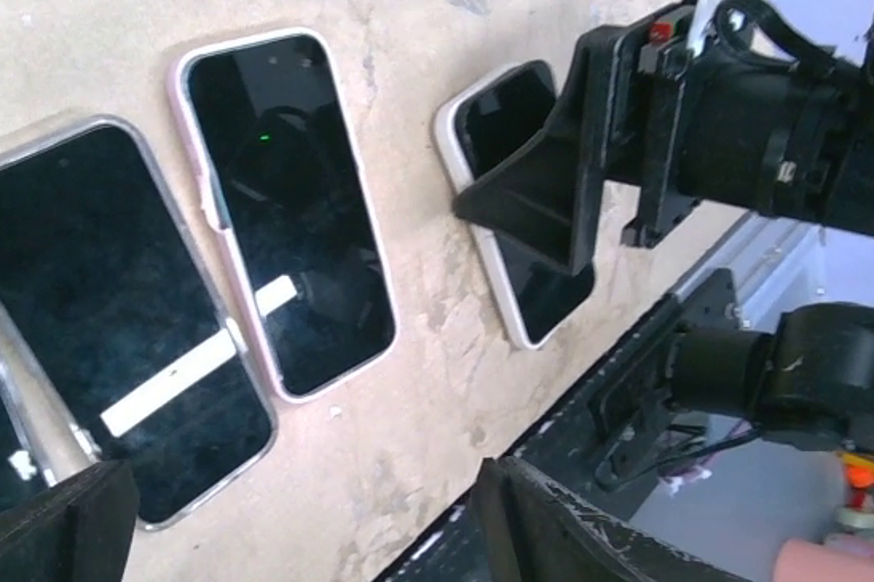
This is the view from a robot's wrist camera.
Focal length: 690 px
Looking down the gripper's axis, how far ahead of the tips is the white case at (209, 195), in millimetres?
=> 149mm
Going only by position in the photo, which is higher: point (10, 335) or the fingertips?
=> point (10, 335)
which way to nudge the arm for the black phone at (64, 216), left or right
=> left
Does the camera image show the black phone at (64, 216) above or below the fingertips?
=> above
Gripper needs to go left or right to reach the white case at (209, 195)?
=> left
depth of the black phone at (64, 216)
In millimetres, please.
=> 238mm
